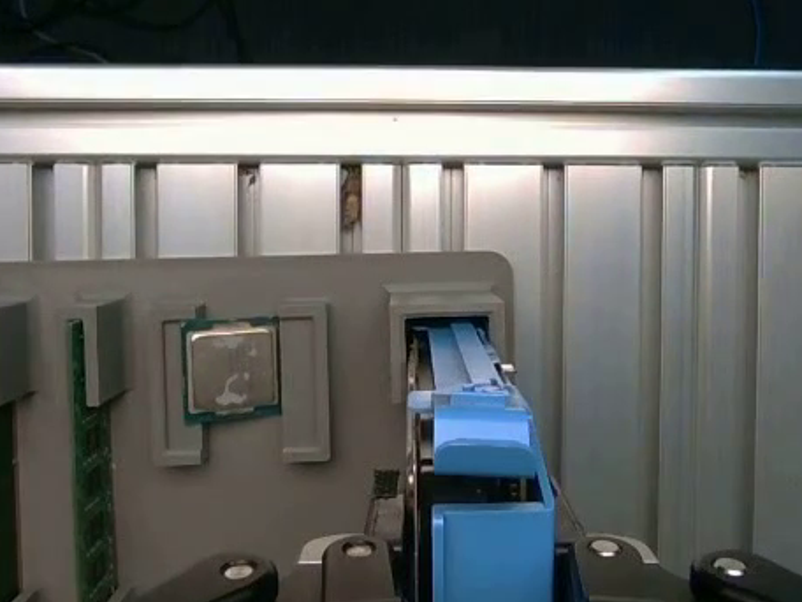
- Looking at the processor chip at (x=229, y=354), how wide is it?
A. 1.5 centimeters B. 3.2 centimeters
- B.
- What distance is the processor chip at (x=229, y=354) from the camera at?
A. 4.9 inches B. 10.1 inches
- B.
